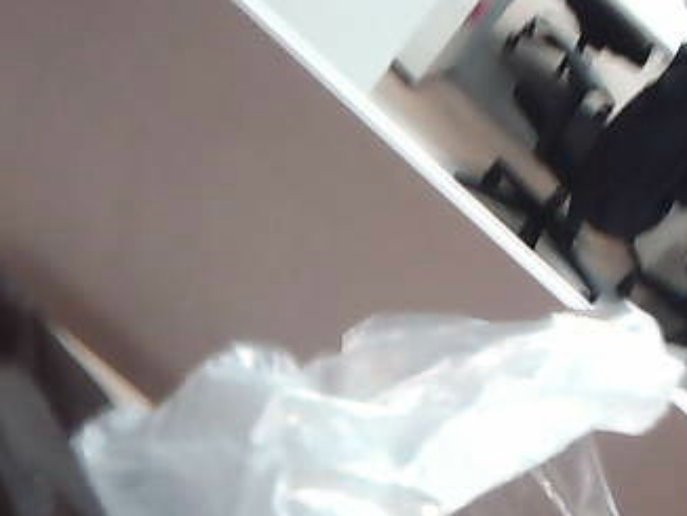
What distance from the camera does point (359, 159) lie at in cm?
64.7

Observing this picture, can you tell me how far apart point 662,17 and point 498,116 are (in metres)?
0.759

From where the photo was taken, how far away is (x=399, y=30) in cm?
242.1

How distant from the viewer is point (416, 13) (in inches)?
94.65

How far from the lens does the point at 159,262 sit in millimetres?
742

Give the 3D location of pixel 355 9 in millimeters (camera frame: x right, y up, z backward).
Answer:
(32, 581, -2332)

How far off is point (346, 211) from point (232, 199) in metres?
0.086

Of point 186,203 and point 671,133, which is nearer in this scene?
point 186,203

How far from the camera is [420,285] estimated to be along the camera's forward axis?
0.665 metres

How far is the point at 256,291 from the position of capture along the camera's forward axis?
71.9 cm

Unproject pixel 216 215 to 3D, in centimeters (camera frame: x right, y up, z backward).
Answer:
(-9.0, 2.9, -70.7)

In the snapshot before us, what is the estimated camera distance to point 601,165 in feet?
9.247

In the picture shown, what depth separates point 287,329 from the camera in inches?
28.40

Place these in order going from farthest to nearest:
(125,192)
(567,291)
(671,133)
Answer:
(671,133)
(125,192)
(567,291)

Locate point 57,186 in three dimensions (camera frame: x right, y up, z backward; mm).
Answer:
(-210, 51, -751)

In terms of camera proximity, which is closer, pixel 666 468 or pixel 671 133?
pixel 666 468

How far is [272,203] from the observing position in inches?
26.97

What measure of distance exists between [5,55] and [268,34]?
0.676 ft

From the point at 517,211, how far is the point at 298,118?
2.850 metres

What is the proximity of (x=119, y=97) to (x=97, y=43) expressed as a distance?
1.47 inches

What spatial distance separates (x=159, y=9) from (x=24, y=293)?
27.2 centimetres

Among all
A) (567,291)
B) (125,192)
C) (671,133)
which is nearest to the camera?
(567,291)

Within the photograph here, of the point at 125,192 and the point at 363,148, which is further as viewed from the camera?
the point at 125,192
